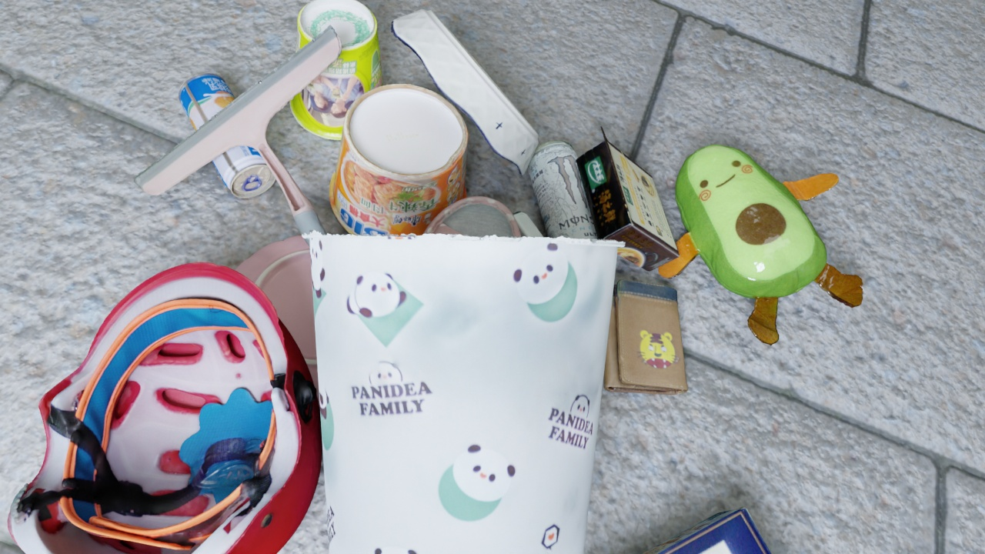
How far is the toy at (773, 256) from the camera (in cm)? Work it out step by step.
Endpoints: (660, 274), (858, 275)
Real size ≈ 21.9 cm
Size in pixels = √((858 - 660)² + (275 - 274)²) = 198 px
Focal length ≈ 710 px
Distance from the camera = focal length × real size / size in pixels = 710 × 21.9 / 198 = 78.5 cm
